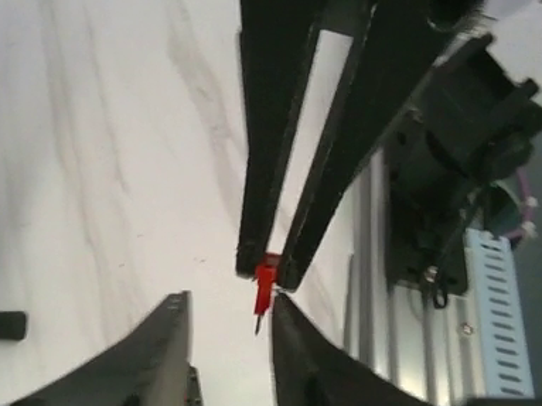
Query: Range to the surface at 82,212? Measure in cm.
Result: 41.0cm
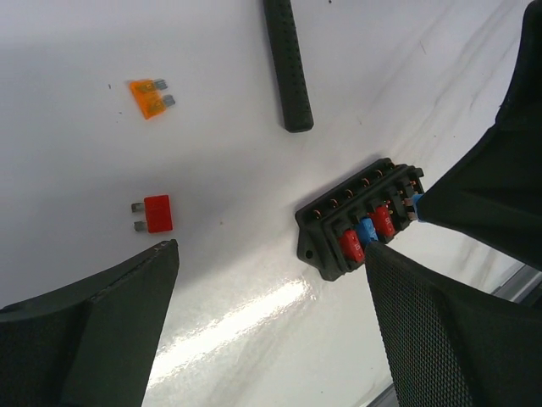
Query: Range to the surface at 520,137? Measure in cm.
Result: 13.4cm
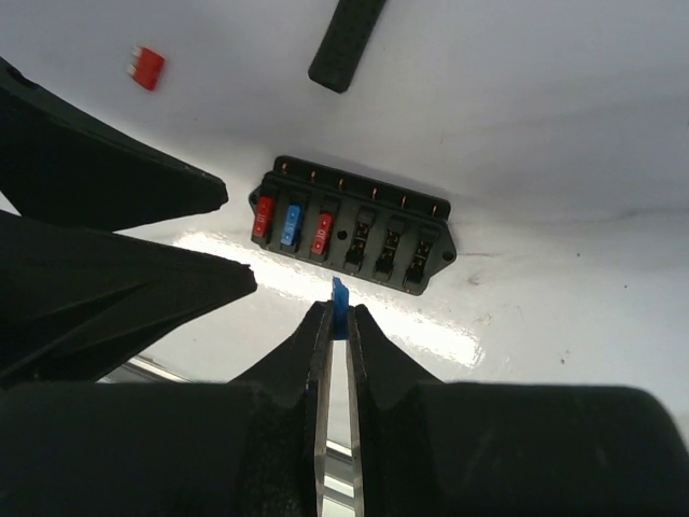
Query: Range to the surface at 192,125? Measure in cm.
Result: 23.3cm
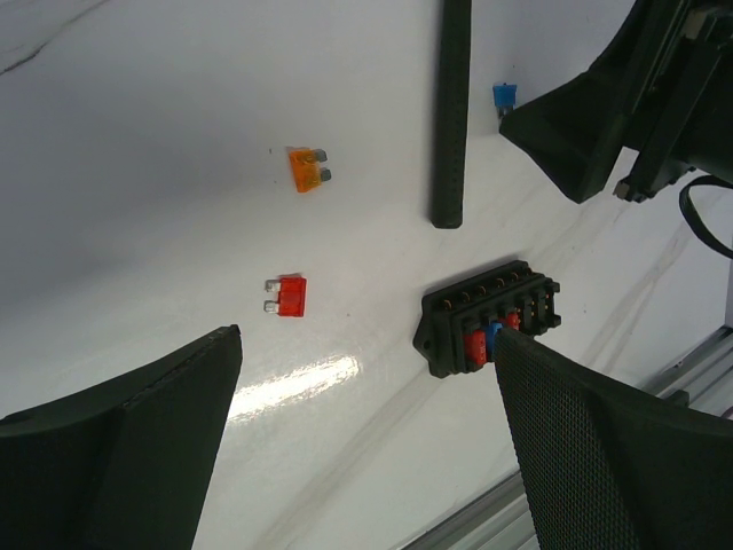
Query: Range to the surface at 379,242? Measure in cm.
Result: 24.3cm
